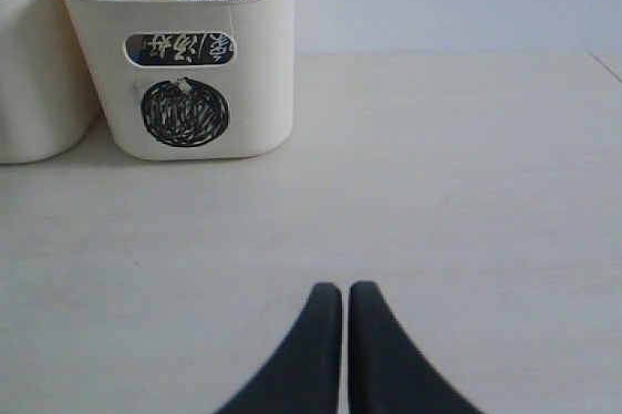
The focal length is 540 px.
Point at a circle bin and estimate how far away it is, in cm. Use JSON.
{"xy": [225, 111], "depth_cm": 43.7}
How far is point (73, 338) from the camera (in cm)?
31.9
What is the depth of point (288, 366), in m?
0.082
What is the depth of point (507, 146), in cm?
49.5
